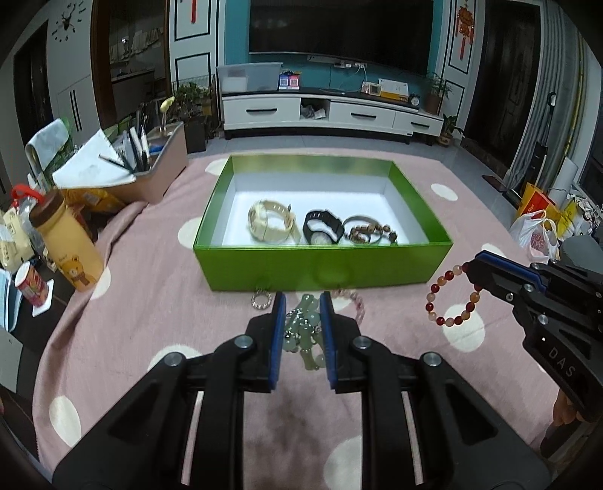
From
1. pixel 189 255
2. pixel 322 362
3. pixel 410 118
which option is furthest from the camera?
pixel 410 118

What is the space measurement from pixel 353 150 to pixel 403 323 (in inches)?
17.21

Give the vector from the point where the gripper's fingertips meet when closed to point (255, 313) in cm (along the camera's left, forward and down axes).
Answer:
(4.9, 10.4, 4.5)

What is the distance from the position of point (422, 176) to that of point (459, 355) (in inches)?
16.75

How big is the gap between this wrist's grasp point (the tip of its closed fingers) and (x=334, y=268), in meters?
0.105

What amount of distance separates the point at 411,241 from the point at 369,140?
1827mm

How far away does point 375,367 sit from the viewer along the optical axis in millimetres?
65

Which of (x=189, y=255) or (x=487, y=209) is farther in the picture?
(x=487, y=209)

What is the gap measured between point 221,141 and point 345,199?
1.642 meters

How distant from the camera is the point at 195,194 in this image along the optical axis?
387 mm

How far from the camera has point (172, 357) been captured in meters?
0.065

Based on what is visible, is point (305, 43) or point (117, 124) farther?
point (117, 124)

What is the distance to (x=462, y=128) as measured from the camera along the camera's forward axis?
2.103 m

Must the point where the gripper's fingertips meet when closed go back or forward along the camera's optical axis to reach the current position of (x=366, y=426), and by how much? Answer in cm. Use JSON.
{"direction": "back", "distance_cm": 8.4}

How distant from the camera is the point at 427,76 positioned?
166.1 centimetres

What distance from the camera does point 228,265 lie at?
21.8 centimetres

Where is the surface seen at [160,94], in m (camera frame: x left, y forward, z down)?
(2.191, 2.576, -2.241)

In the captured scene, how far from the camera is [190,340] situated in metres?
0.203

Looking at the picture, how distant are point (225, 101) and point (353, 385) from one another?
6.087ft

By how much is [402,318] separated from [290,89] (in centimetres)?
182.6

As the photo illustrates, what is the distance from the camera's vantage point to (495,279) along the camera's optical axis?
10.2 cm

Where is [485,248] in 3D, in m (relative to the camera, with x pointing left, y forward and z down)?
(-0.338, 0.325, 0.019)

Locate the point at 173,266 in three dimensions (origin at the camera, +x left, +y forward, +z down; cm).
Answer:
(16.7, 26.9, 3.6)

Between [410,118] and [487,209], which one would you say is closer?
[487,209]

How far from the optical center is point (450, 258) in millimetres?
305

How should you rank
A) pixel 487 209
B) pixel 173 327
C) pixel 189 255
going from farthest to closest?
1. pixel 487 209
2. pixel 189 255
3. pixel 173 327

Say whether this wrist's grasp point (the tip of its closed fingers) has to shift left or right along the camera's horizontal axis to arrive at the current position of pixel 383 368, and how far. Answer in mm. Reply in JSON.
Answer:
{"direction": "right", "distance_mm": 27}
